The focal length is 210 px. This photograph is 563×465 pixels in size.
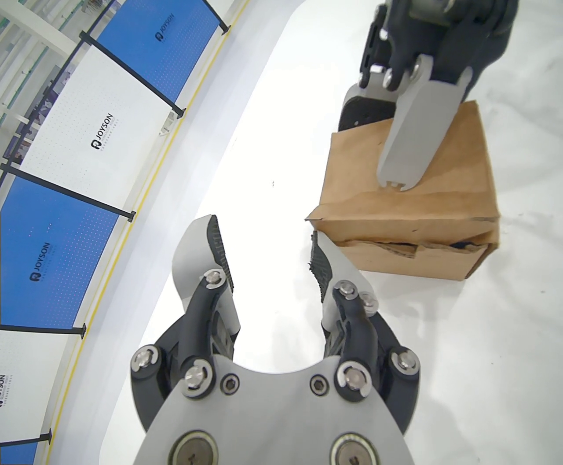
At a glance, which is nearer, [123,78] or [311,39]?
[311,39]

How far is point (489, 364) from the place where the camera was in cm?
11.9

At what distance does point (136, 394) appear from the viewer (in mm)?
59

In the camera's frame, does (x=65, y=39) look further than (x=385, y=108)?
Yes

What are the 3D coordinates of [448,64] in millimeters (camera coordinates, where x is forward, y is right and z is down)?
(69, 63, -63)

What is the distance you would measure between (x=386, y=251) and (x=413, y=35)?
10.2 centimetres

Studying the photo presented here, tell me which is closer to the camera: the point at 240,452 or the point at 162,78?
the point at 240,452

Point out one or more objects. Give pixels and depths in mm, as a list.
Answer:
- carton (408, 208): 100 mm

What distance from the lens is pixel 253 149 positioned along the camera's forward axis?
0.335 metres

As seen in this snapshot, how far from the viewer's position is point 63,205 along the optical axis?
6.354 feet

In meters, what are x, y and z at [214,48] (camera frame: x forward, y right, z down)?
(2.721, -0.805, -2.565)

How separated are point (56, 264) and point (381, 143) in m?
2.935

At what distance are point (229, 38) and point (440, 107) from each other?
3.606 m

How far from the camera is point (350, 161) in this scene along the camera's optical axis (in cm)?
13.0

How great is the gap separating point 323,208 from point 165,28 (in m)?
3.473

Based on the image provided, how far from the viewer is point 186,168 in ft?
6.630

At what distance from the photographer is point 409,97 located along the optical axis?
3.27 inches

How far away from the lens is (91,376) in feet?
6.060
